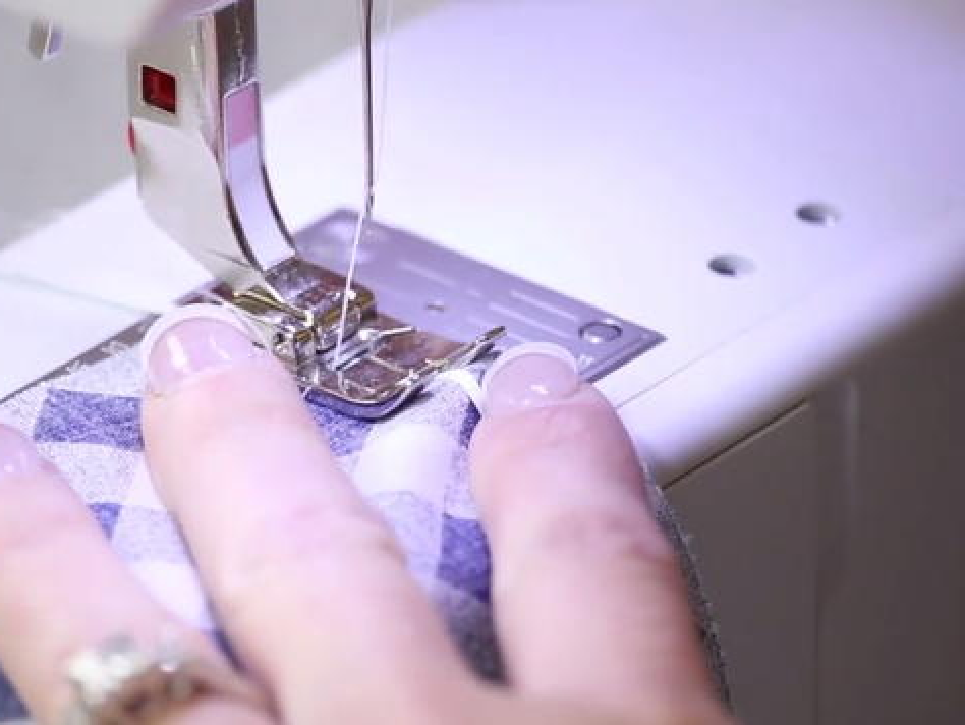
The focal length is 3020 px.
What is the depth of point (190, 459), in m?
0.302
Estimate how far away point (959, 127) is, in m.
0.396
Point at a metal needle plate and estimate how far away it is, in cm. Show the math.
Position in the image: (442, 302)
Opposite edges: (15, 394), (662, 339)
Span in the image = √((662 - 15)² + (394 - 339)²) = 649 px
Physical span ≈ 7.7 cm
Depth = focal length × physical span / span in the image = 3020 × 7.7 / 649 = 35.8 cm
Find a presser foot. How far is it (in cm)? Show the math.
Position in the image: (343, 351)
Opposite edges: (200, 290), (465, 363)
Span in the image = √((465 - 200)² + (363 - 290)²) = 275 px
Physical span ≈ 3.1 cm
Depth = focal length × physical span / span in the image = 3020 × 3.1 / 275 = 34.0 cm
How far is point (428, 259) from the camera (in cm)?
37.1
